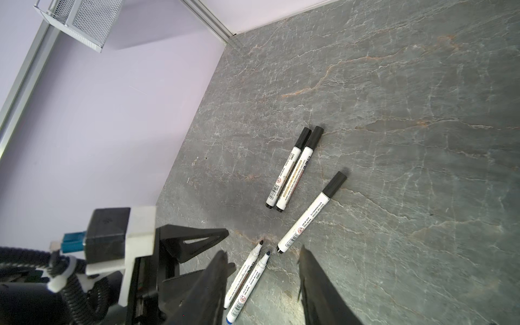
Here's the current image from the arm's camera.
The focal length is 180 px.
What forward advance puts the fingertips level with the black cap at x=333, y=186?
approximately 13.2 centimeters
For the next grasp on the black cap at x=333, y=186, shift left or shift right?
right
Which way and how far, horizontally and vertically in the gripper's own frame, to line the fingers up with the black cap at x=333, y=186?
right: 9.3 centimeters / down: 5.1 centimeters
